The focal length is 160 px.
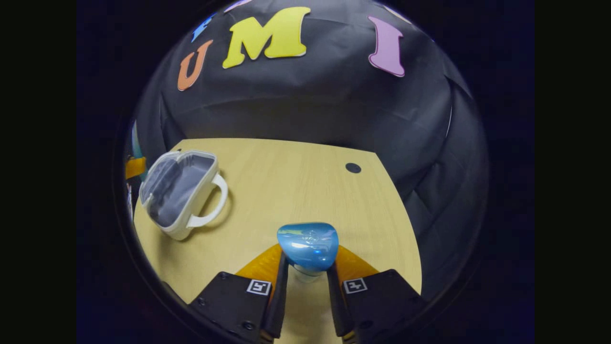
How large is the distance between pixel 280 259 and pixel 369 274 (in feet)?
0.222

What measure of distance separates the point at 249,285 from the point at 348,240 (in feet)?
0.785

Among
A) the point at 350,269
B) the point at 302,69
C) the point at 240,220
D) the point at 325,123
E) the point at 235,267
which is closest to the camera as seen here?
the point at 350,269

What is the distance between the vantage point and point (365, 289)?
0.202 feet

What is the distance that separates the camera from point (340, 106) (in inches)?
19.97

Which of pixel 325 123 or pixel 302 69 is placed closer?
pixel 302 69

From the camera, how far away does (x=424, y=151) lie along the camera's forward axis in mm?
589

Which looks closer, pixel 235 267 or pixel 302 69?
pixel 235 267

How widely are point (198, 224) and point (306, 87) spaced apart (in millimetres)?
576

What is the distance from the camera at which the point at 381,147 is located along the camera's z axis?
618mm

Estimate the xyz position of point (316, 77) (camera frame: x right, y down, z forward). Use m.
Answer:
(0.045, -0.438, 0.432)

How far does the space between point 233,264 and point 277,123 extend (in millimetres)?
575

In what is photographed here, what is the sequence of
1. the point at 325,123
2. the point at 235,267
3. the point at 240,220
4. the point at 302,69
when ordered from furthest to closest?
the point at 325,123, the point at 302,69, the point at 240,220, the point at 235,267

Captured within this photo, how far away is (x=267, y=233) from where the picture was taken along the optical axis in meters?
0.268

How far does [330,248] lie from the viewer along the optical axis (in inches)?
4.09

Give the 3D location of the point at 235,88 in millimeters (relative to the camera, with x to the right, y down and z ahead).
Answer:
(-277, -448, 473)

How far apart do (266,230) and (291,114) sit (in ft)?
1.630

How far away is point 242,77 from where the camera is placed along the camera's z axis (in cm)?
43.7

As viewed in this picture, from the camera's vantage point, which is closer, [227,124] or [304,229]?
[304,229]

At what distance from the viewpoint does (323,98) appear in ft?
1.616

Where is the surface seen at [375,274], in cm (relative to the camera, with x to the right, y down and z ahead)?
(4.4, 6.1, 7.5)

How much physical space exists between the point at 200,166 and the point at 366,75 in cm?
64.2

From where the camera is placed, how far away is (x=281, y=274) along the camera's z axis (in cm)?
8.8
